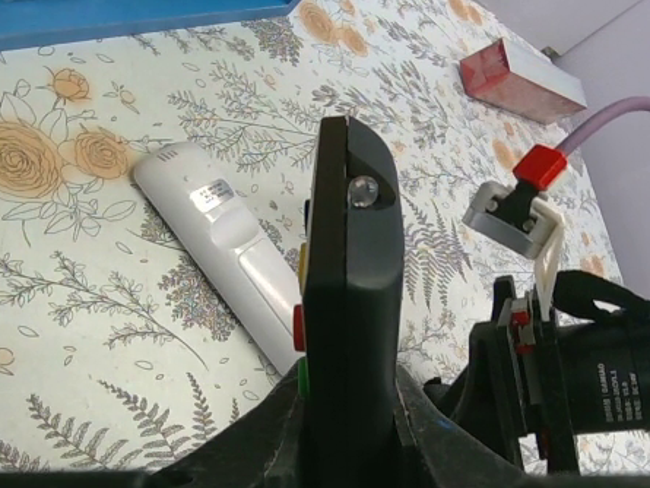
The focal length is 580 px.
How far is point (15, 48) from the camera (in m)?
0.274
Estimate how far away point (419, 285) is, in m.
0.441
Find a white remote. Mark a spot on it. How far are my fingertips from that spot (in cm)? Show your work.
Where the fingertips would meet: pixel (352, 375), depth ~ 14.9 cm
White remote: pixel (215, 227), depth ~ 29.8 cm
Forward = object depth - fingertip depth = 29.8 - 14.9 = 14.9 cm
Right of the fingertips ~ -7.3 cm
Down from the fingertips ~ -5.9 cm
Total distance = sqrt(forward**2 + right**2 + down**2) = sqrt(14.9**2 + (-7.3)**2 + (-5.9)**2) = 17.6 cm
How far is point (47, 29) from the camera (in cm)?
27.8
